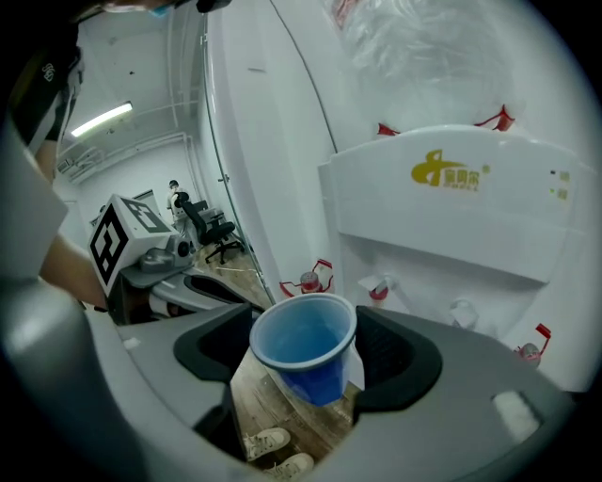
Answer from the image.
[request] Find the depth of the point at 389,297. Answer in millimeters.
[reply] approximately 203 mm
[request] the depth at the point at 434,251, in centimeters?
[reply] approximately 10 cm
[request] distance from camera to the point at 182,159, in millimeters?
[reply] approximately 2653 mm
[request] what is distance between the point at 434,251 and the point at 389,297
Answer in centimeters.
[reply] approximately 13 cm
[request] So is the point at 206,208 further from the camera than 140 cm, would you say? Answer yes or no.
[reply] yes
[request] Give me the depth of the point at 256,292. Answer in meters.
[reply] approximately 1.24 m
